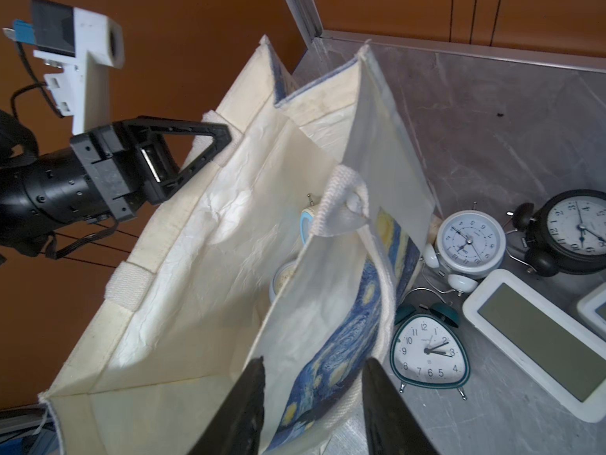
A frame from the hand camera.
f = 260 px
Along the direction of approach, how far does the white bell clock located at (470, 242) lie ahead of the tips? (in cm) roughly 22.8 centimetres
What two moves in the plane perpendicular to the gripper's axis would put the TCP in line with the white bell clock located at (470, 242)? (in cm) 19.7 centimetres to the right / 8.1 centimetres down
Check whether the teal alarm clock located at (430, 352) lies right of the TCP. yes
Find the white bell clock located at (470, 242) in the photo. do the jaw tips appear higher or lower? lower
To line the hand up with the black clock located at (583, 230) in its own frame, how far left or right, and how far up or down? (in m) 0.307 metres to the right / 0.053 metres down
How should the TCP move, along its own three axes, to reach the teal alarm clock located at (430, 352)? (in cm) 13.7 centimetres to the right / 17.9 centimetres down / 15.5 centimetres forward
